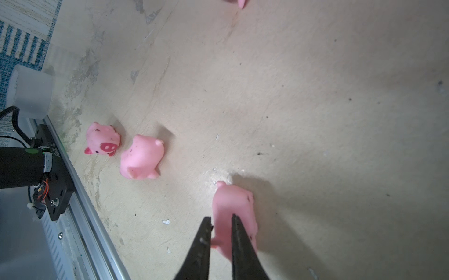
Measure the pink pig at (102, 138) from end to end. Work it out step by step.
Physical size ≈ 3.4 cm
Edges: (101, 154), (104, 125)
Size in pixels = √((104 − 101)² + (154 − 125)²) = 29 px
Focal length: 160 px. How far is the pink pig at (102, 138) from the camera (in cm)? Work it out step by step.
Depth = focal length × physical size ÷ size in pixels = 160 × 3.4 ÷ 29 = 18.8 cm
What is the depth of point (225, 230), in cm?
9.8
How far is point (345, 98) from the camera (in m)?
0.096
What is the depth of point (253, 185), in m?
0.118
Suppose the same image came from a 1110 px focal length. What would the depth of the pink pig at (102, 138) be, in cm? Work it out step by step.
Depth = focal length × physical size ÷ size in pixels = 1110 × 3.4 ÷ 29 = 130.1 cm
